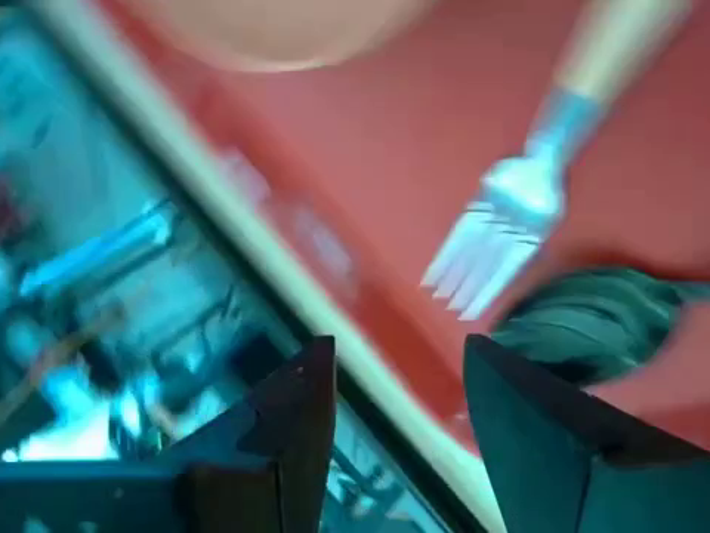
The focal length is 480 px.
farther one between the spot at 201,224 and the blue-handled spoon at pixel 595,320:
spot at 201,224
the spot at 574,156 distance from viewpoint (cm):
14
the fork at pixel 497,243 depth from viewpoint (cm):
18
range to the spot at 556,190 (cm):
15
z offset the spot at 232,136 from the spot at 466,205 (cm):
8
the spot at 545,175 depth estimate (cm):
15
